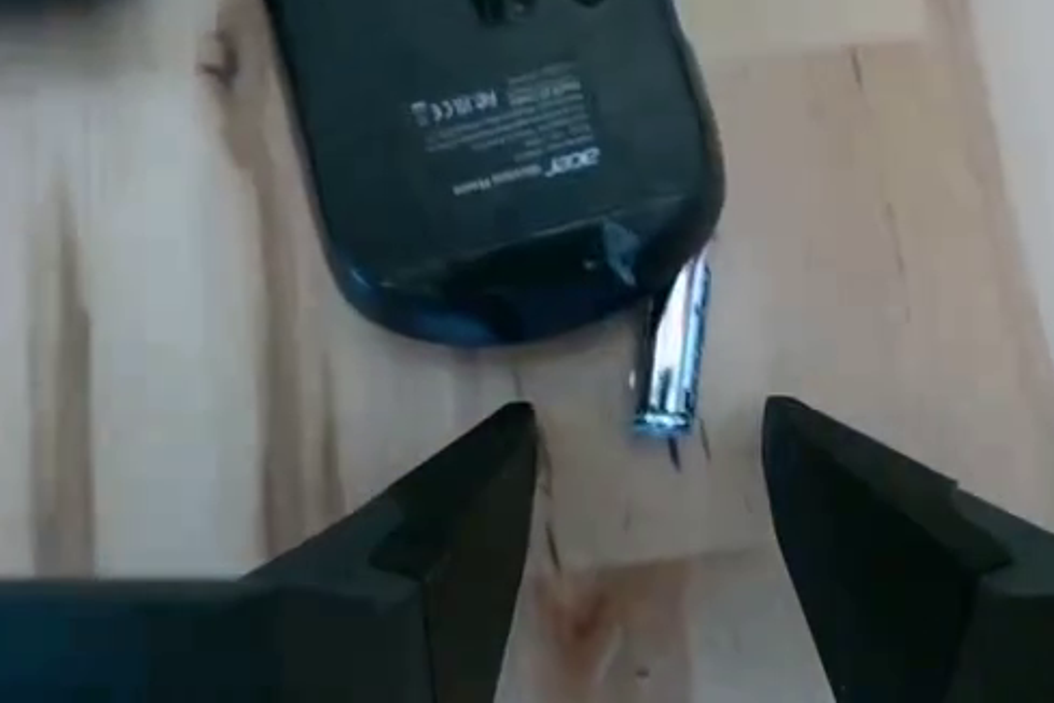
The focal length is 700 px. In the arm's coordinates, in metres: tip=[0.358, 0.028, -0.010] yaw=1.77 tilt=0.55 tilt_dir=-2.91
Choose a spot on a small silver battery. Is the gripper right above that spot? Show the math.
Small silver battery: pixel (673, 333)
Where the gripper would land: (657, 432)
Error right in the image ≈ 0.003 m
Error up in the image ≈ 0.016 m
Image right, in the arm's axes = (cos(yaw), sin(yaw)) = (cos(1.77), sin(1.77)) = (-0.198, 0.980)
Image up, in the arm's axes = (-sin(yaw), cos(yaw)) = (-0.980, -0.198)
Move = error right · image right + error up · image up = 0.003 · (-0.198, 0.980) + 0.016 · (-0.980, -0.198) = (-0.016, 0.000) m
Goal = tip + move = (0.358, 0.028) + (-0.016, 0.000) = (0.342, 0.028) m
Distance to move = √((-0.016)² + 0.000²) = 0.016 m
Lined up (within 0.02 m)? 0.016 < 0.02, so yes
